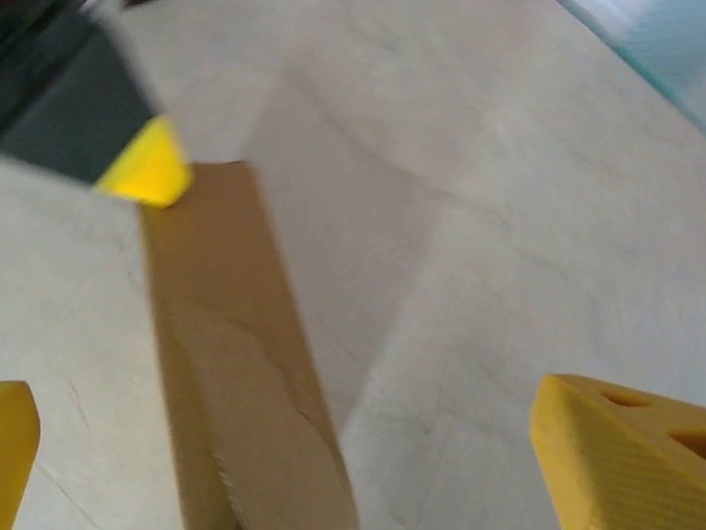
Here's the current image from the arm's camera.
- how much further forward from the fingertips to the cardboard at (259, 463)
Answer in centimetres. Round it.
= 4
